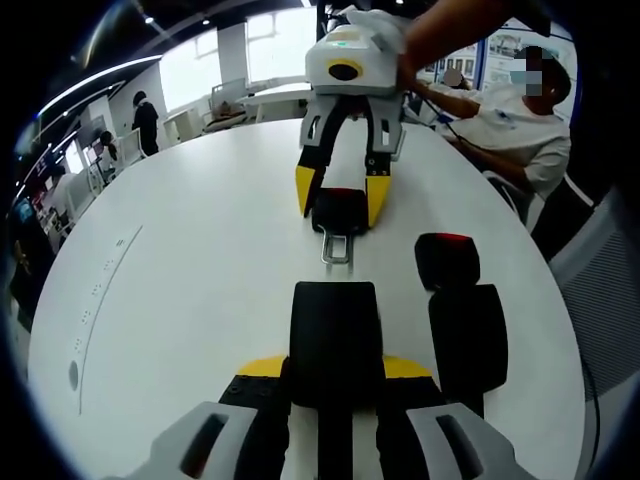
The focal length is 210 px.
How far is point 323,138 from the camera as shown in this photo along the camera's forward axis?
0.618 feet

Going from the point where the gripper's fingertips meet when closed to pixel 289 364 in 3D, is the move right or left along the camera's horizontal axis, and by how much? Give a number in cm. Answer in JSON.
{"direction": "left", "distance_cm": 2.4}

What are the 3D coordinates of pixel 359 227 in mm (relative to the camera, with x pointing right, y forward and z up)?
(27, 190, 27)

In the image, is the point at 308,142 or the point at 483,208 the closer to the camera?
the point at 308,142

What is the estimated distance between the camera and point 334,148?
1.137ft

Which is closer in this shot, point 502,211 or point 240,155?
point 502,211

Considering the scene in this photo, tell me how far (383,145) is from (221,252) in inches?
7.20

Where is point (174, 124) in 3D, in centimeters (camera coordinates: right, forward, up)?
(-316.8, 280.8, 271.2)

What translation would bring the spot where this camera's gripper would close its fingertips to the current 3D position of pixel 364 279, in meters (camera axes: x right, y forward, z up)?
(0.024, 0.050, 0.041)

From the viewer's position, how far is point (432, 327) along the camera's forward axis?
0.129 m

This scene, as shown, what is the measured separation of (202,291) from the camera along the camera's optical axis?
0.157m

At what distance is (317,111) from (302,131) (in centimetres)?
2.7

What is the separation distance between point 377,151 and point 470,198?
0.180m

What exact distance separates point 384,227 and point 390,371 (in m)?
0.147

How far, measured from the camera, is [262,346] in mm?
130

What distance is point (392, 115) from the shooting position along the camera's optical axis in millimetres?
161

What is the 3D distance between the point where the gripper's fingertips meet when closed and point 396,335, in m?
0.047

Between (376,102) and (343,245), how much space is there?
0.145 metres

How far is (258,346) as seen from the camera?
0.130 metres

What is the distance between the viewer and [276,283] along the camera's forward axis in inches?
6.44

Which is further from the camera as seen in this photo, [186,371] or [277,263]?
[277,263]

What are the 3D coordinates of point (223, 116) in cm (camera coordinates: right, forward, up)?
(-126.8, 189.0, 168.4)

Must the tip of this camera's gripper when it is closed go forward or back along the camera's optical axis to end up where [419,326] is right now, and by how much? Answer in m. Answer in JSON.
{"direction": "forward", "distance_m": 0.023}

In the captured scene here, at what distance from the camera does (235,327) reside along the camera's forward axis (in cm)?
13.8

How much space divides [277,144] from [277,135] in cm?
7.2

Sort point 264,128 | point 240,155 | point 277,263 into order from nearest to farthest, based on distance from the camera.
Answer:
point 277,263 < point 240,155 < point 264,128

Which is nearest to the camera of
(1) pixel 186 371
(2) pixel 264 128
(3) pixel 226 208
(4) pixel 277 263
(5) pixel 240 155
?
(1) pixel 186 371
